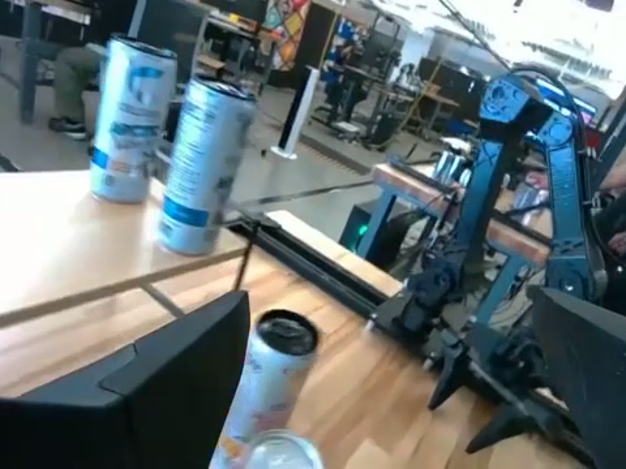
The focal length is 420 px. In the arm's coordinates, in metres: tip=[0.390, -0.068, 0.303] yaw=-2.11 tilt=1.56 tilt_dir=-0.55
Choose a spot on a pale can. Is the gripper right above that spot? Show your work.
Pale can: at (269, 371)
Spot straight below the gripper: below the image
Offset right in the image ≈ -0.012 m
Offset up in the image ≈ 0.171 m
Image right, in the arm's axes = (cos(yaw), sin(yaw)) = (cos(-2.11), sin(-2.11)) = (-0.513, -0.858)
Image up, in the arm's axes = (-sin(yaw), cos(yaw)) = (0.858, -0.513)
Move = offset right × image right + offset up × image up = -0.012 × (-0.513, -0.858) + 0.171 × (0.858, -0.513) = (0.153, -0.077) m
Target = tip + move = (0.390, -0.068) + (0.153, -0.077) = (0.543, -0.145) m
Distance to move = √(0.153² + (-0.077)²) = 0.171 m
Lined up (within 0.02 m)? 0.171 ≥ 0.02, so no
